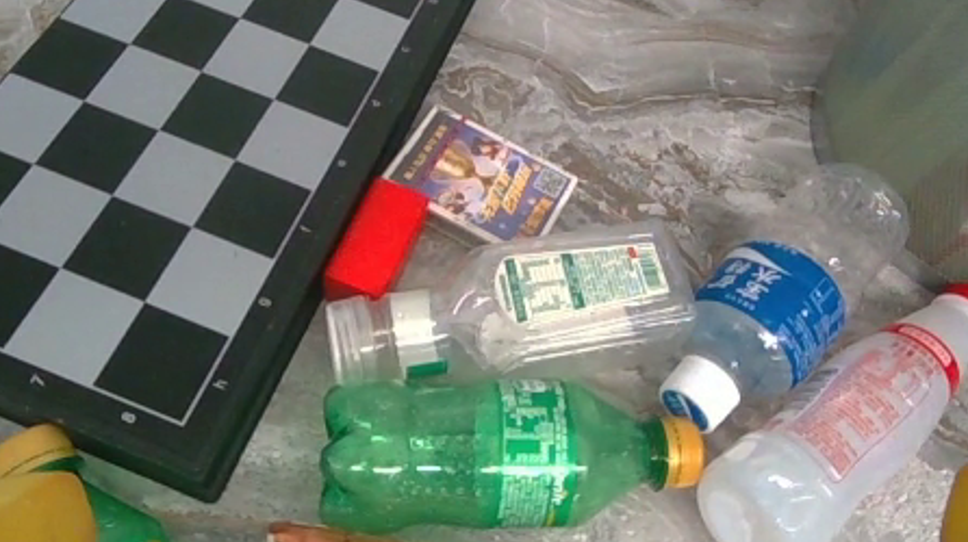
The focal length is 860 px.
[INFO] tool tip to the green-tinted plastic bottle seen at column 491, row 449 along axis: 0.19 m.
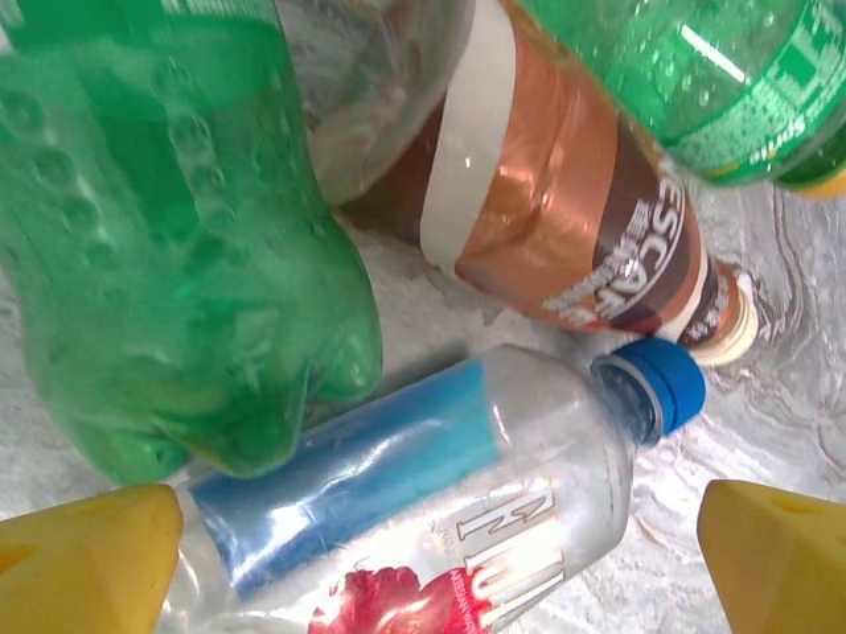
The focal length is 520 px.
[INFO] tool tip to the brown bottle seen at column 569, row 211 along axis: 0.04 m.
